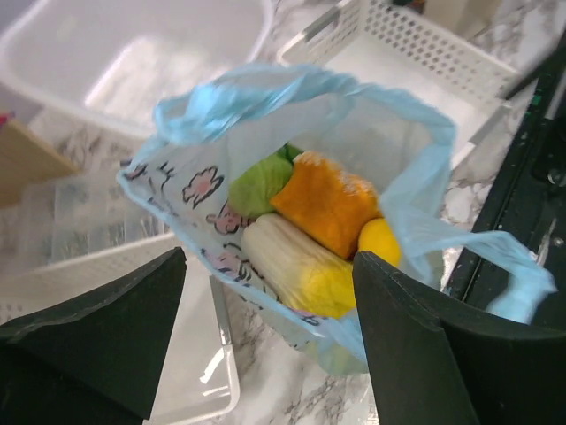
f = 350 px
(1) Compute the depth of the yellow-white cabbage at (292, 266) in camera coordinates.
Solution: approx. 40.4 cm
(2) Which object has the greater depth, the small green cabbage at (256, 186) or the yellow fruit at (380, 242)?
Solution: the small green cabbage
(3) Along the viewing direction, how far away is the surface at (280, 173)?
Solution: approx. 43.2 cm
